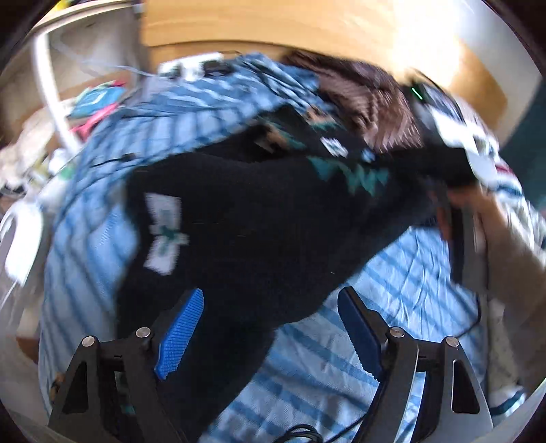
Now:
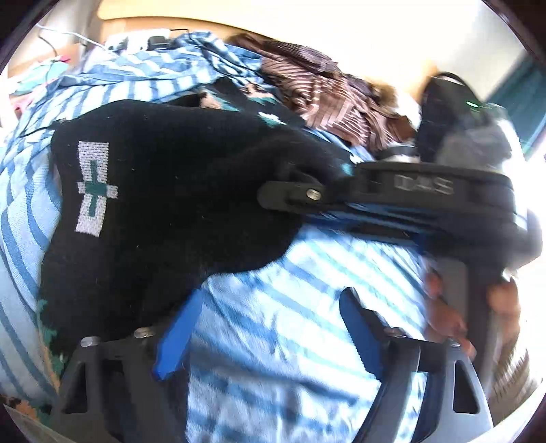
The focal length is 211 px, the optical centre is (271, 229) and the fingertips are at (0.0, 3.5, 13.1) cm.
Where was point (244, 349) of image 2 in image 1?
[299, 362]
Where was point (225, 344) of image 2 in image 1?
[285, 356]
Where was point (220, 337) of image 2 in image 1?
[282, 350]
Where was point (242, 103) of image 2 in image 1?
[304, 134]
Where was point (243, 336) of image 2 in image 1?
[301, 351]
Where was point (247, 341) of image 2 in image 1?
[304, 356]
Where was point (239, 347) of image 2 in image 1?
[296, 359]
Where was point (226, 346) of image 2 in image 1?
[285, 358]
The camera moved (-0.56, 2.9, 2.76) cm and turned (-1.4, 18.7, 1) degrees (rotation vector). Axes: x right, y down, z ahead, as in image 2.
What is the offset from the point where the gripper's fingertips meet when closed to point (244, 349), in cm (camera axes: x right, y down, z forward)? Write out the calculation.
In image 1: (299, 362)
Lens distortion: too large to triangulate
Depth ≈ 15.8 cm
Right of the camera ≈ -2.4 cm
Down from the camera ≈ 10.3 cm
From the fingertips = (right, down, depth) - fingertips = (-2.4, 10.3, 15.8) - (0.0, 3.5, 13.1) = (-2.4, 6.8, 2.7) cm
Between the fingers? no
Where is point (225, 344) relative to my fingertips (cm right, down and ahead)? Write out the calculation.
In image 1: (285, 356)
Lens distortion: too large to triangulate
Depth ≈ 15.4 cm
Right of the camera ≈ -3.9 cm
Down from the camera ≈ 9.6 cm
From the fingertips = (right, down, depth) - fingertips = (-3.9, 9.6, 15.4) - (0.0, 3.5, 13.1) = (-3.9, 6.1, 2.3) cm
Between the fingers? no
